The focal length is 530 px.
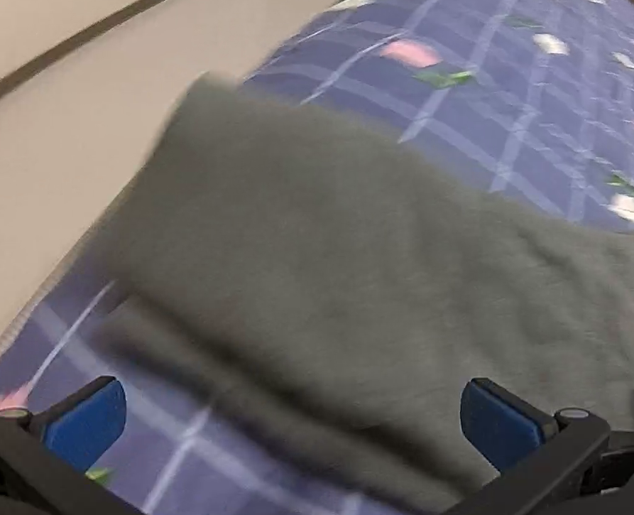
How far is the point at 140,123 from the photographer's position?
3.418 feet

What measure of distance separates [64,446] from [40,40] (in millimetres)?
1135

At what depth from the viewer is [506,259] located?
0.261 metres

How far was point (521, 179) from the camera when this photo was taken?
364 millimetres

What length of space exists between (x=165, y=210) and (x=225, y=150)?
3.8 centimetres

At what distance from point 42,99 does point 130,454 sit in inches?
41.25

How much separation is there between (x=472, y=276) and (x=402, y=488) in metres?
0.111

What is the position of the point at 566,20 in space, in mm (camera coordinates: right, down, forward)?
(382, -357, 677)

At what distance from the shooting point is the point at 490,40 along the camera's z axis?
19.76 inches

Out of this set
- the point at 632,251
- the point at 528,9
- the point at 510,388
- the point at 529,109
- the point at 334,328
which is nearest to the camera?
the point at 334,328

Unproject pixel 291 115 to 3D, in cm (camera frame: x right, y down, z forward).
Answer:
(-1.2, -6.6, 23.8)

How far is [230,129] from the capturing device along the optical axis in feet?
0.739

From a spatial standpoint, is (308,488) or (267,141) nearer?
(308,488)

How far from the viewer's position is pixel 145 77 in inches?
44.07

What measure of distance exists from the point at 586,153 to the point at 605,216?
0.082 metres

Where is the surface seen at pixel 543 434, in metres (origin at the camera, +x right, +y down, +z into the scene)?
(0.048, 0.037, 0.098)

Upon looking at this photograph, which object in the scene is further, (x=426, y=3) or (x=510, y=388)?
(x=426, y=3)

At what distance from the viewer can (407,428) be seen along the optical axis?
196mm

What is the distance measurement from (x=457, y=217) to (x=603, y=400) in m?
0.133

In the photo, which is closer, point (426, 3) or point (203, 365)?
point (203, 365)

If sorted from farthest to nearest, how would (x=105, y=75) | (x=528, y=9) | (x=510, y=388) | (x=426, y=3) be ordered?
(x=105, y=75), (x=528, y=9), (x=426, y=3), (x=510, y=388)

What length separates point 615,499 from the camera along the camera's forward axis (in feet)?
0.204

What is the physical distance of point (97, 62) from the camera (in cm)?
109.3
